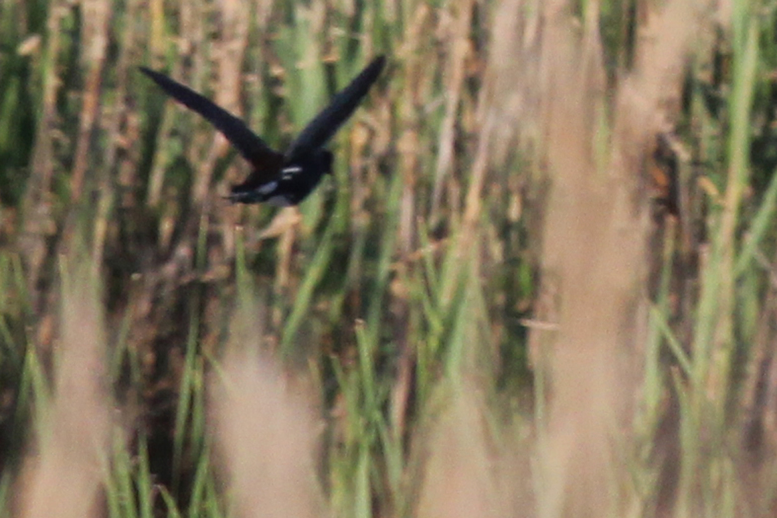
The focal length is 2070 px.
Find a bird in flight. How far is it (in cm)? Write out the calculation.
Location: (270, 163)
Opposite edges: (147, 74), (331, 137)
Span in the image = √((331 - 147)² + (137 - 74)²) = 194 px
Actual span ≈ 29.0 cm
Depth = focal length × actual span / span in the image = 2070 × 29.0 / 194 = 309.4 cm
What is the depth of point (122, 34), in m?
3.494
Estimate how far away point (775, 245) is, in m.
3.491
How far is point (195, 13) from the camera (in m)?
3.484
